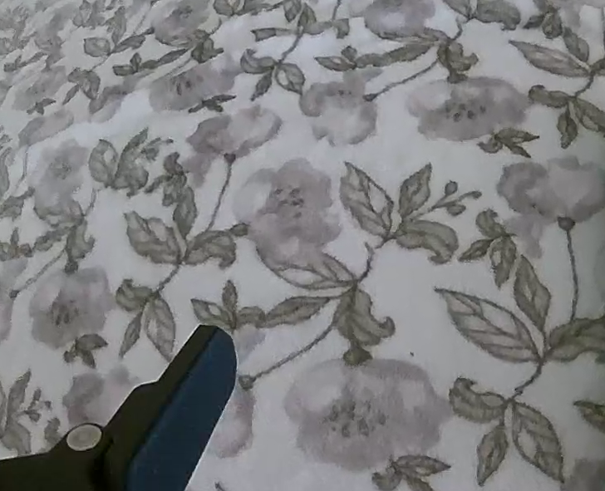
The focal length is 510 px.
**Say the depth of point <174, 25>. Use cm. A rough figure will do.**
The depth is 45 cm.

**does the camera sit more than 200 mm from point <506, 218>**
Yes.

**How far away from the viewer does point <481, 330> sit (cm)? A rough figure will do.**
Roughly 24 cm from the viewpoint.

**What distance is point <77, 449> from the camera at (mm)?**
Looks like 80 mm.

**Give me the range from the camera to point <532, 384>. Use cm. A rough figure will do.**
Point <532, 384> sits about 22 cm away.

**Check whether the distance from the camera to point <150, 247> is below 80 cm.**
Yes.

